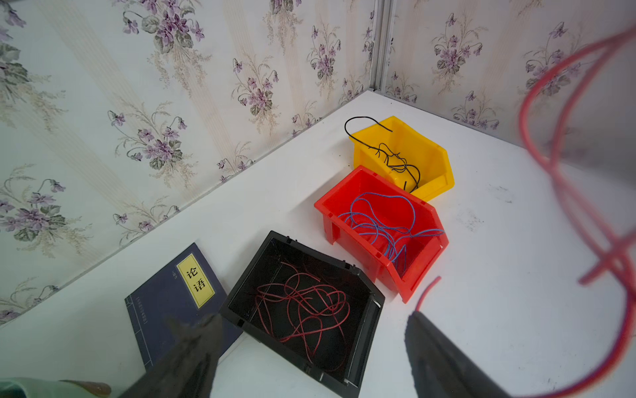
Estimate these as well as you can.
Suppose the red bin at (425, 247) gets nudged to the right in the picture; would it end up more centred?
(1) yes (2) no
2
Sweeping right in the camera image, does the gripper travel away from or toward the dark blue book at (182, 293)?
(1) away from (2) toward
1
